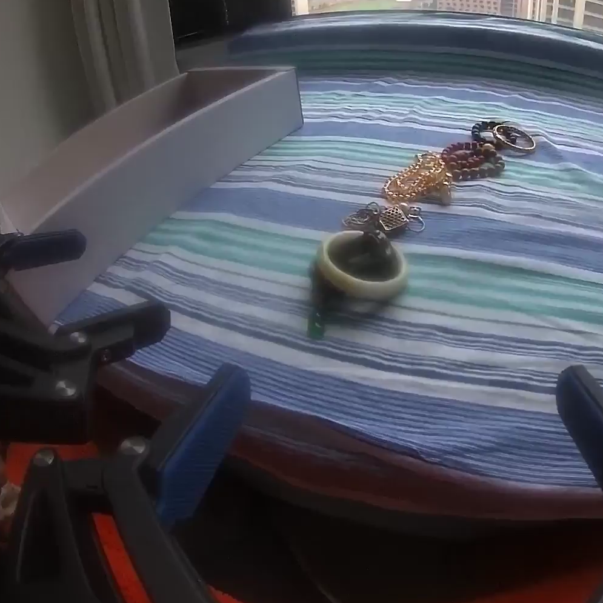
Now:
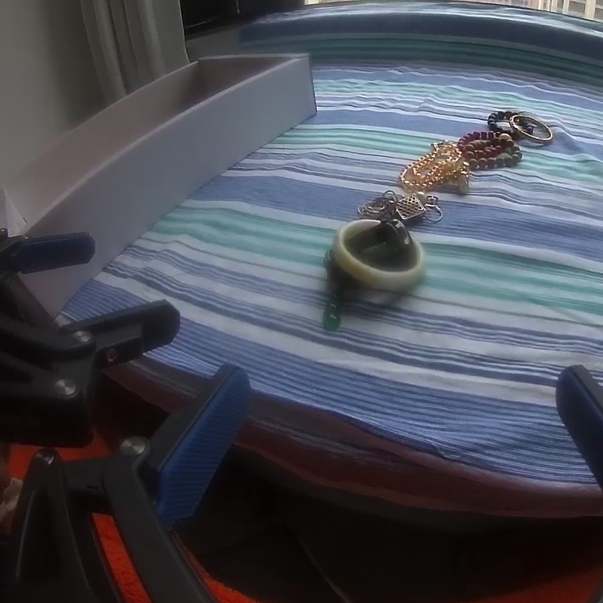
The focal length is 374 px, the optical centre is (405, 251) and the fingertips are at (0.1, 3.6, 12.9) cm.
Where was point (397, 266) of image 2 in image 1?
[380, 276]
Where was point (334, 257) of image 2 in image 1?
[319, 268]
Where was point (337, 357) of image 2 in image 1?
[321, 364]
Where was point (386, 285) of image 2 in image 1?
[369, 294]
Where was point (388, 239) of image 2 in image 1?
[371, 250]
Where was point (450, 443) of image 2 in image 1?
[431, 447]
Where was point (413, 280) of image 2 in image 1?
[396, 290]
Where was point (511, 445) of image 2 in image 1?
[492, 449]
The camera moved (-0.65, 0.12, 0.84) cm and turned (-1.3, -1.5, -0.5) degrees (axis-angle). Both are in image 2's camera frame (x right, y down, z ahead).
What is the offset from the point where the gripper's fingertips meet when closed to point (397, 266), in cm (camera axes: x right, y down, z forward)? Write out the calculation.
In image 1: (380, 276)
Lens distortion: small
With the camera's turn undone = (380, 276) rotated by (1.3, 1.5, 0.5) degrees = (390, 267)
Disparity in x = 390 - 397 = -7 px, too small to triangulate
Depth ~ 29.6 cm
Right of the camera = (x - centre x) * depth / focal length = (397 - 405) * 29.6 / 374 = -0.6 cm
Down from the camera = (y - centre y) * depth / focal length = (266 - 251) * 29.6 / 374 = 1.2 cm
Offset = (right, down, depth) - fingertips = (-0.6, 1.2, 29.6) - (0.1, 3.6, 12.9) = (-0.7, -2.4, 16.7) cm
If I closed now, would that point be between the fingertips? no
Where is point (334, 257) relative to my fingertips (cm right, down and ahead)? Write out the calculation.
In image 1: (319, 268)
Lens distortion: small
With the camera's turn undone = (319, 268) rotated by (1.3, 1.5, 0.5) degrees = (329, 259)
Disparity in x = 329 - 334 = -5 px, too small to triangulate
Depth ~ 29.1 cm
Right of the camera = (x - centre x) * depth / focal length = (334 - 405) * 29.1 / 374 = -5.5 cm
Down from the camera = (y - centre y) * depth / focal length = (257 - 251) * 29.1 / 374 = 0.5 cm
Offset = (right, down, depth) - fingertips = (-5.5, 0.5, 29.1) - (0.1, 3.6, 12.9) = (-5.6, -3.1, 16.2) cm
If I closed now, would that point be between the fingertips? no
